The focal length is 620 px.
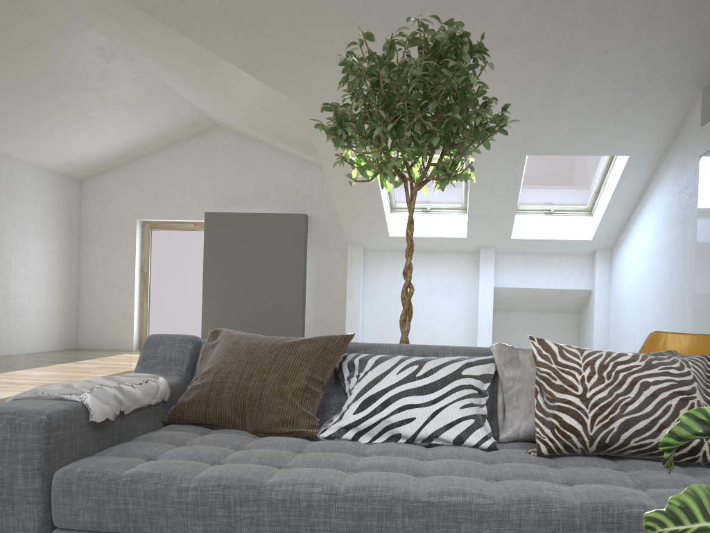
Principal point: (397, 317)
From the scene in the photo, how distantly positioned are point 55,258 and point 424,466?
9716mm

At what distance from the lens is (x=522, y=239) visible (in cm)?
822

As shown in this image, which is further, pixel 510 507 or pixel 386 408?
pixel 386 408

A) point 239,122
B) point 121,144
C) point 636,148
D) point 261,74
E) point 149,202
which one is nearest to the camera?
point 261,74

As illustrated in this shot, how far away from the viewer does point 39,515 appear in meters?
1.46

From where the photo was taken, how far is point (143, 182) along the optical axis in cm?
1004

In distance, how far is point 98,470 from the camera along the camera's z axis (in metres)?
1.46

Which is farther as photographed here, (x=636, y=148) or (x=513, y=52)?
(x=636, y=148)

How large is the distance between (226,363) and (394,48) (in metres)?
1.46

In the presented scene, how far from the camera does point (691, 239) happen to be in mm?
5567

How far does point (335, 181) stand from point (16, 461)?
608 cm

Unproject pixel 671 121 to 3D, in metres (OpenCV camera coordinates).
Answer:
(2.61, -1.87, 5.86)

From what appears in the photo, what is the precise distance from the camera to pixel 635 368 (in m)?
1.76

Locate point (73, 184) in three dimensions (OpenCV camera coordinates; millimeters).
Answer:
(-5246, -2154, 9950)

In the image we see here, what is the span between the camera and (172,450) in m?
1.67

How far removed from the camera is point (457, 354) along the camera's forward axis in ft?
7.10

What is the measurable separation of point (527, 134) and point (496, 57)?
111 cm

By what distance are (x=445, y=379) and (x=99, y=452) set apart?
3.27 feet

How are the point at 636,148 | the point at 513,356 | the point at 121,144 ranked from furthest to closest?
1. the point at 121,144
2. the point at 636,148
3. the point at 513,356

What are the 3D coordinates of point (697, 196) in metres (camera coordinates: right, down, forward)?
(2.66, -1.08, 5.47)

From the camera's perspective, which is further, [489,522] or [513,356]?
[513,356]

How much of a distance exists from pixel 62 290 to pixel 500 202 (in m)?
7.04

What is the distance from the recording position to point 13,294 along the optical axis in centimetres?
870
